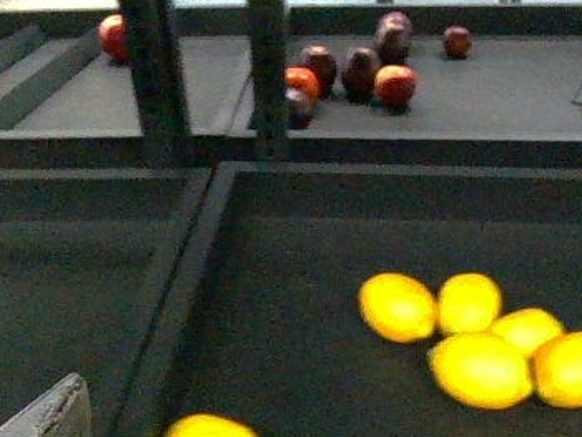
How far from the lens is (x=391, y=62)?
142.9 cm

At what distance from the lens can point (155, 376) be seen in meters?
0.574

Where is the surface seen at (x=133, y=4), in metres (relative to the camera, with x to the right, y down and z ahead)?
(-0.190, -0.259, 0.821)

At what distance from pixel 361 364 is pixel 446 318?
0.106 m

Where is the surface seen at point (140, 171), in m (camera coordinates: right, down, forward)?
(-0.203, -0.062, 0.908)

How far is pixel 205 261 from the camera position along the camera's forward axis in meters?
0.738

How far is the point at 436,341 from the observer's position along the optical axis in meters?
0.697

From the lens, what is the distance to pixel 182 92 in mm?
901

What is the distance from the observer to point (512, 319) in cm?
66.9

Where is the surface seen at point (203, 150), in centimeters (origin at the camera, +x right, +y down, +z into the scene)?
(-12.5, -9.7, 96.8)

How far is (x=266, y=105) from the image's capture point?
889 millimetres

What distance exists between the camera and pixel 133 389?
562 millimetres

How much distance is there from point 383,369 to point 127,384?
255 millimetres

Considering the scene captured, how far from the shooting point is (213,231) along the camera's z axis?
0.787 m
